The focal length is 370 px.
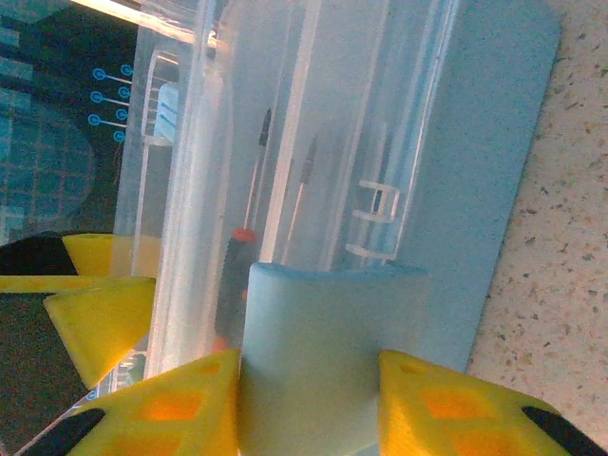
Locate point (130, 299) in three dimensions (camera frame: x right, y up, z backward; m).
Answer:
(-0.063, -0.025, -0.134)

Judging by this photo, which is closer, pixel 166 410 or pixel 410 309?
pixel 166 410

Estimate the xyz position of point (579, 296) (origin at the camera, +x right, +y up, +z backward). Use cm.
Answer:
(9.4, -2.2, -12.6)

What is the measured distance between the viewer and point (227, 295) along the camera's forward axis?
3.91 inches

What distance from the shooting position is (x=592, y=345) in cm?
12.2

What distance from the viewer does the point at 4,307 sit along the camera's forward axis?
114 millimetres

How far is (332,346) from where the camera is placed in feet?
0.261

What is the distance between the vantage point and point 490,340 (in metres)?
0.151

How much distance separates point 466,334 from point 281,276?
108 millimetres

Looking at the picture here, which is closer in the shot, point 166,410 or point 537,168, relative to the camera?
point 166,410

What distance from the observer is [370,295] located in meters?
0.085

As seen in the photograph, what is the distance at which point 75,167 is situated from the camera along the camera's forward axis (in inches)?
23.74

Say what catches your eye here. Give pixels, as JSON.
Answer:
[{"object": "screwdriver", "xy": [237, 276]}]

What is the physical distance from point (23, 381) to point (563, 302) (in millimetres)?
184

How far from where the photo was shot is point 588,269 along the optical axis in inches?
4.90

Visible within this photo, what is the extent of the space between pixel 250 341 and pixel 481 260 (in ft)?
0.337

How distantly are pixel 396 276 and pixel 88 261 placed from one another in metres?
0.184

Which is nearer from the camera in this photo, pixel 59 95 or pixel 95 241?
pixel 95 241
